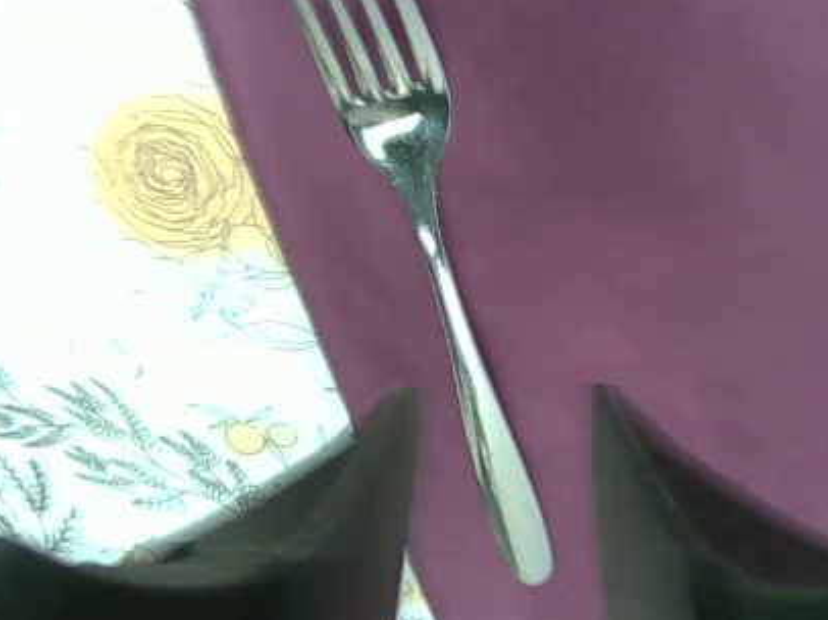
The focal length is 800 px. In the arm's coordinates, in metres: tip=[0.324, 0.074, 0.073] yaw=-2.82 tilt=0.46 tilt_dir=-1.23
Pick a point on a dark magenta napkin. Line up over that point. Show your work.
Dark magenta napkin: pixel (802, 172)
Spot straight below the gripper: (509, 282)
Offset right in the picture ≈ 0.070 m
Offset up in the picture ≈ 0.028 m
Picture right, in the arm's axes = (cos(yaw), sin(yaw)) = (cos(-2.82), sin(-2.82)) = (-0.949, -0.316)
Picture up, in the arm's axes = (-sin(yaw), cos(yaw)) = (0.316, -0.949)
Move = offset right · picture right + offset up · picture up = 0.070 · (-0.949, -0.316) + 0.028 · (0.316, -0.949) = (-0.058, -0.049) m
Goal = tip + move = (0.324, 0.074) + (-0.058, -0.049) = (0.266, 0.025) m
Distance to move = √((-0.058)² + (-0.049)²) = 0.076 m
Lined up already (within 0.02 m)? 0.076 ≥ 0.02, so no
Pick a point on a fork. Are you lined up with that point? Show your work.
Fork: pixel (394, 115)
Spot straight below the gripper: (509, 282)
Offset right in the picture ≈ -0.026 m
Offset up in the picture ≈ 0.042 m
Picture right, in the arm's axes = (cos(yaw), sin(yaw)) = (cos(-2.82), sin(-2.82)) = (-0.949, -0.316)
Picture up, in the arm's axes = (-sin(yaw), cos(yaw)) = (0.316, -0.949)
Move = offset right · picture right + offset up · picture up = -0.026 · (-0.949, -0.316) + 0.042 · (0.316, -0.949) = (0.038, -0.032) m
Goal = tip + move = (0.324, 0.074) + (0.038, -0.032) = (0.362, 0.042) m
Distance to move = √(0.038² + (-0.032)²) = 0.050 m
Lined up (within 0.02 m)? 0.050 ≥ 0.02, so no
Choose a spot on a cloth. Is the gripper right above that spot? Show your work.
Cloth: pixel (90, 359)
Spot straight below the gripper: (509, 282)
Offset right in the picture ≈ -0.115 m
Offset up in the picture ≈ -0.025 m
Picture right, in the arm's axes = (cos(yaw), sin(yaw)) = (cos(-2.82), sin(-2.82)) = (-0.949, -0.316)
Picture up, in the arm's axes = (-sin(yaw), cos(yaw)) = (0.316, -0.949)
Move = offset right · picture right + offset up · picture up = -0.115 · (-0.949, -0.316) + (-0.025) · (0.316, -0.949) = (0.101, 0.060) m
Goal = tip + move = (0.324, 0.074) + (0.101, 0.060) = (0.425, 0.134) m
Distance to move = √(0.101² + 0.060²) = 0.117 m
Lined up (within 0.02 m)? 0.117 ≥ 0.02, so no
